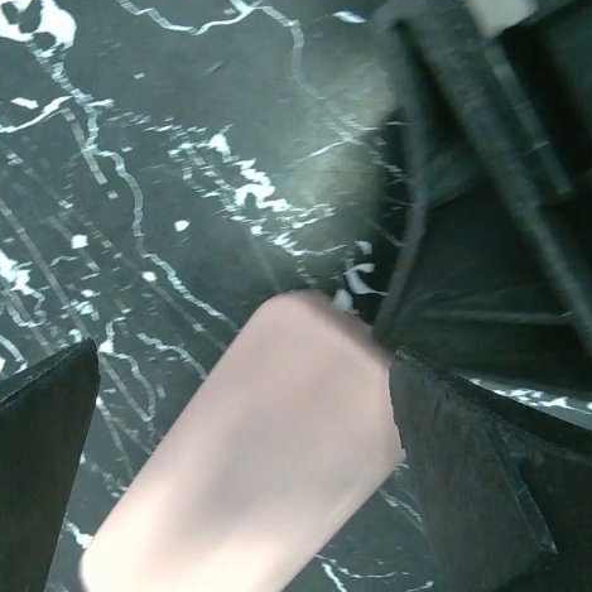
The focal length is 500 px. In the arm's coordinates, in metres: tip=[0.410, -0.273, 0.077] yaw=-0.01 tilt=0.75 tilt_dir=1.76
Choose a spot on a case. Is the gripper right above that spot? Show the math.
Case: at (253, 466)
Going straight down, the gripper lands at: (255, 331)
Gap right in the image ~ 0.000 m
Gap up in the image ~ -0.049 m
Image right, in the arm's axes = (cos(yaw), sin(yaw)) = (cos(-0.01), sin(-0.01)) = (1.000, -0.010)
Image up, in the arm's axes = (-sin(yaw), cos(yaw)) = (0.010, 1.000)
Move = gap right * image right + gap up * image up = 0.000 * (1.000, -0.010) + (-0.049) * (0.010, 1.000) = (0.000, -0.049) m
Target = tip + move = (0.410, -0.273) + (0.000, -0.049) = (0.410, -0.322) m
Distance to move = sqrt(0.000**2 + (-0.049)**2) = 0.049 m
Lined up (within 0.02 m)? 0.049 >= 0.02, so no
